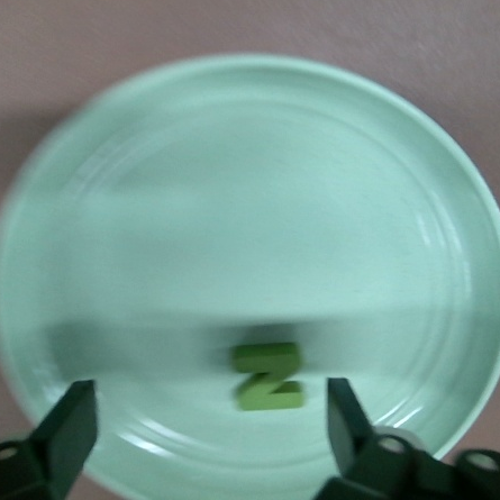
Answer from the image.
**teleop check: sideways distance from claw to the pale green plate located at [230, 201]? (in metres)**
right by 0.007 m

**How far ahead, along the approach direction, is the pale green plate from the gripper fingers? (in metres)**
roughly 0.016 m

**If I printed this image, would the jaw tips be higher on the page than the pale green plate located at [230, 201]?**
no

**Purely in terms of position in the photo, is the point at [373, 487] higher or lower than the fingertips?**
lower

